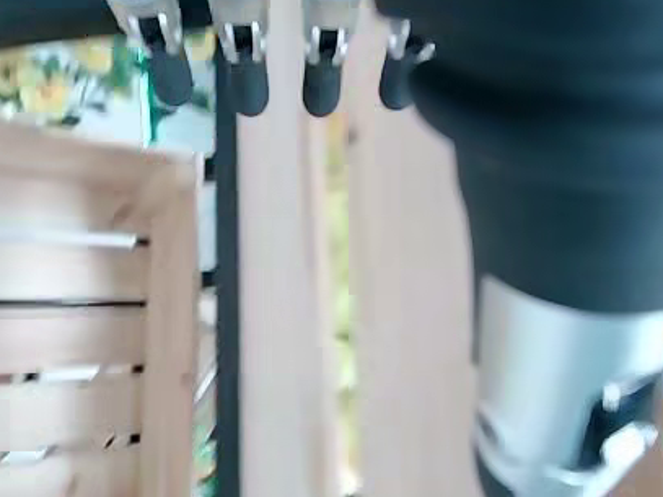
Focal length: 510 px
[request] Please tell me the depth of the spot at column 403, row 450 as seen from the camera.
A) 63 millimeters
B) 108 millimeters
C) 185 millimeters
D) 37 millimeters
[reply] C)
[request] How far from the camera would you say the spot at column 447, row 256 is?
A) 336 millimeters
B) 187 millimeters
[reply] B)
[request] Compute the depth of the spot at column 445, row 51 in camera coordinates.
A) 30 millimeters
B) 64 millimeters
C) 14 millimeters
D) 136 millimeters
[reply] B)
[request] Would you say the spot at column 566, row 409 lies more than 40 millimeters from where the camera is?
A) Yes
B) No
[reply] A)
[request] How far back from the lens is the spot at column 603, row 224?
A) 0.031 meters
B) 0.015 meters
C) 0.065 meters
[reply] C)
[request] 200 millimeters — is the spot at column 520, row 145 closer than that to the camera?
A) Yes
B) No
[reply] A)
